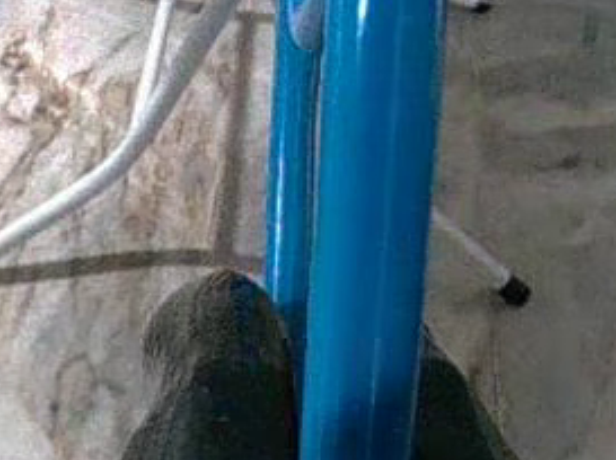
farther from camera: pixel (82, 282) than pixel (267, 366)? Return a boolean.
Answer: True
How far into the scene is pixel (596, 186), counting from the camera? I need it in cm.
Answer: 106.3cm.
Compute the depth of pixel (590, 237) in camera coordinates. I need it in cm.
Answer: 101.4cm.
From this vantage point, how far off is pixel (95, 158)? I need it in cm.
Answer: 103.7cm.
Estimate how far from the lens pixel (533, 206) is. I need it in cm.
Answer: 103.6cm.
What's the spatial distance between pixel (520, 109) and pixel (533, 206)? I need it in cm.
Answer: 15.2cm.
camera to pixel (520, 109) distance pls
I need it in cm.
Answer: 113.2cm.
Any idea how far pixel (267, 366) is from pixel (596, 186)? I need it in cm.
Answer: 104.3cm.
